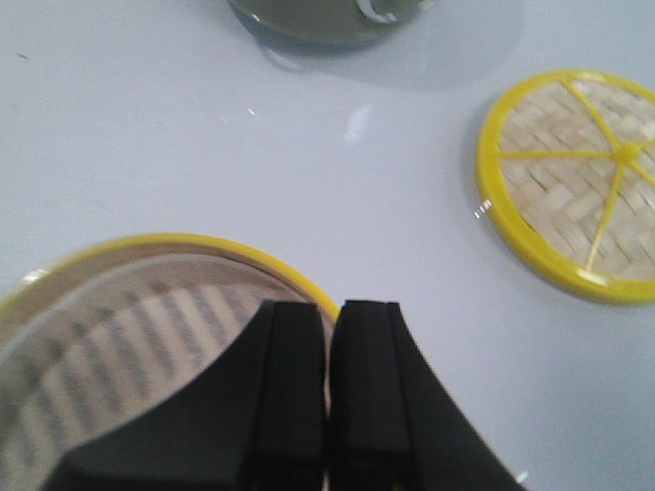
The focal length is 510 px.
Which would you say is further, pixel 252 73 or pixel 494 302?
pixel 252 73

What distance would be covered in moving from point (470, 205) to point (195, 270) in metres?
0.252

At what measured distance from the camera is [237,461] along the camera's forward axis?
0.214 feet

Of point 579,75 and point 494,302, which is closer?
point 494,302

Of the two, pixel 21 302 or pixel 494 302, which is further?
pixel 494 302

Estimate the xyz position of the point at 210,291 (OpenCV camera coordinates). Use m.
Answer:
(-0.067, 0.026, 0.295)

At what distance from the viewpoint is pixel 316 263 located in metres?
0.407

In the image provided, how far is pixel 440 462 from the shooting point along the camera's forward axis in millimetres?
70

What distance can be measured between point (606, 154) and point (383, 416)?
1.382 feet

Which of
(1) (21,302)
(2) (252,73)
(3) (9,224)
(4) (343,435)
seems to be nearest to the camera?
(4) (343,435)

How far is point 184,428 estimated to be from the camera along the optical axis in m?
0.071

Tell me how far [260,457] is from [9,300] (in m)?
0.237

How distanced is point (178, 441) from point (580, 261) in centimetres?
39.7

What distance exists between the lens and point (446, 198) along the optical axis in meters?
0.440

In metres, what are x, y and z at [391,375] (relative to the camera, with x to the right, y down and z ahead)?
(0.011, 0.022, 0.089)

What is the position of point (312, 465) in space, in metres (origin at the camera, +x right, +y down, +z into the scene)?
(-0.002, 0.030, 0.073)

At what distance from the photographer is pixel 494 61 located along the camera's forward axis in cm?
50.8

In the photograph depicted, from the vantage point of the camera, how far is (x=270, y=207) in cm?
42.3

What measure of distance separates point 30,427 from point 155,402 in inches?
2.40

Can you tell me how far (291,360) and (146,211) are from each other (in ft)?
1.156

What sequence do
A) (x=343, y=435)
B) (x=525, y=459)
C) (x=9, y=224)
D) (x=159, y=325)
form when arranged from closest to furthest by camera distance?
(x=343, y=435), (x=159, y=325), (x=525, y=459), (x=9, y=224)

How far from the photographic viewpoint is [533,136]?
0.439 meters

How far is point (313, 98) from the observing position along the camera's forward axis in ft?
1.542
